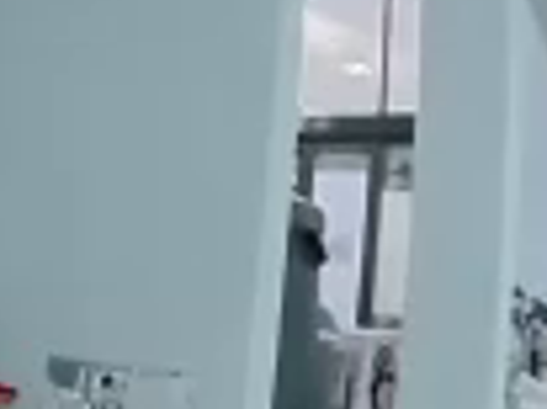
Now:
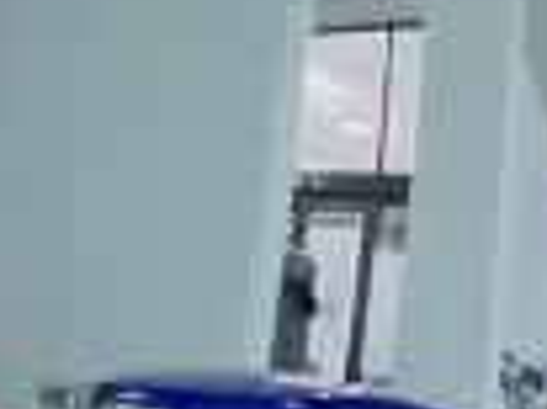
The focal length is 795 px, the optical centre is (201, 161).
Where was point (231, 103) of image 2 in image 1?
[226, 64]
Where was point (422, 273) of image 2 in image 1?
[429, 214]
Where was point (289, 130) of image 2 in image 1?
[288, 84]
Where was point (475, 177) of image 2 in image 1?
[478, 120]
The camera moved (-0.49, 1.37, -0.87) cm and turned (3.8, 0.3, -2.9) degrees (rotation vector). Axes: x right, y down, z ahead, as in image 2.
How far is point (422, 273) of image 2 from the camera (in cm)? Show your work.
In image 1: (429, 214)
Lens distortion: small
Corrected for the turn = (429, 214) rotated by (-3.8, -0.3, 2.9) degrees = (422, 279)
Disparity in y = 279 - 273 = 6 px, too small to triangulate
Depth: about 195.2 cm
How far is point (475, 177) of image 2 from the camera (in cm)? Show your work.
In image 1: (478, 120)
Lens distortion: too large to triangulate
Depth: about 195.7 cm
